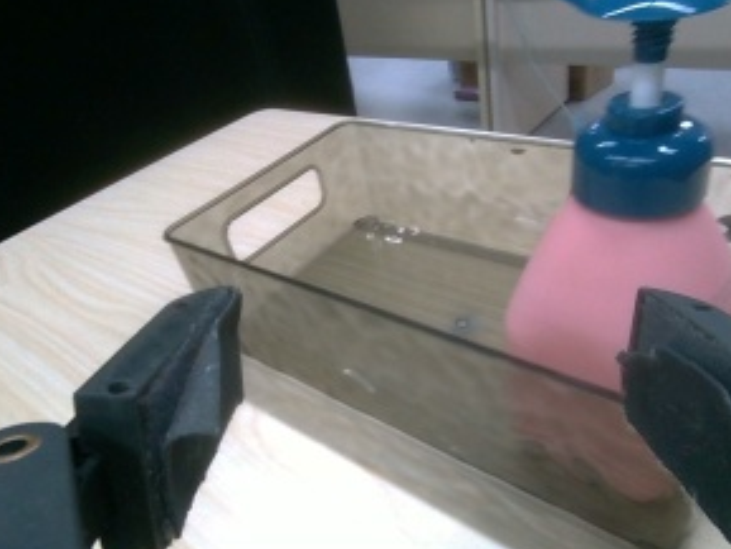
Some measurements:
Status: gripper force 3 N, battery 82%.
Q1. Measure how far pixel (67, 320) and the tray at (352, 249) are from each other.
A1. 0.203 m

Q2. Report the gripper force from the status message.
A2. 3 N

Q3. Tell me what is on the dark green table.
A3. The table is light wood-grain, not dark green; a translucent bin is on it.

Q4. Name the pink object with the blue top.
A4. A pump bottle

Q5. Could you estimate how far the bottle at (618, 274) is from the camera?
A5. 0.155 m

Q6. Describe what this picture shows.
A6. A pink pump bottle with a blue top sits in a translucent brownish bin on a light wood-grain table, with two black gripper fingers in the foreground.

